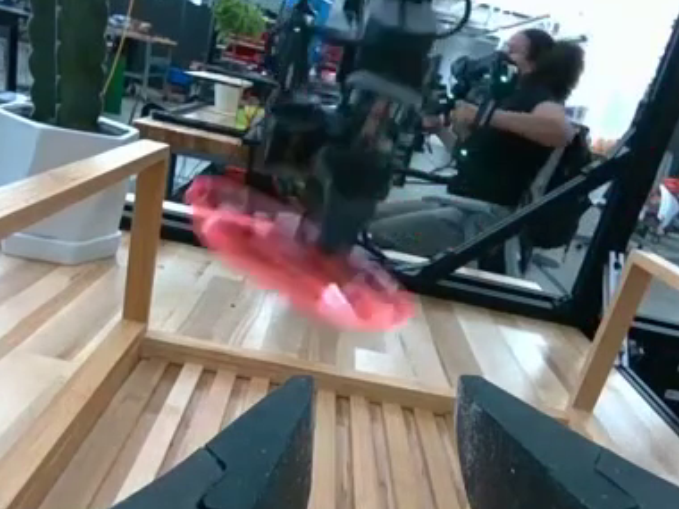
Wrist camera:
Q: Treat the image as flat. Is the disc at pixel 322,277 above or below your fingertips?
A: above
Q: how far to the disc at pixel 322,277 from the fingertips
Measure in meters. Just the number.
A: 0.357
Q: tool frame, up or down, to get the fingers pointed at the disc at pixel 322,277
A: down
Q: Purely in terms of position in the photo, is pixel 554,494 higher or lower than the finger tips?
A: lower
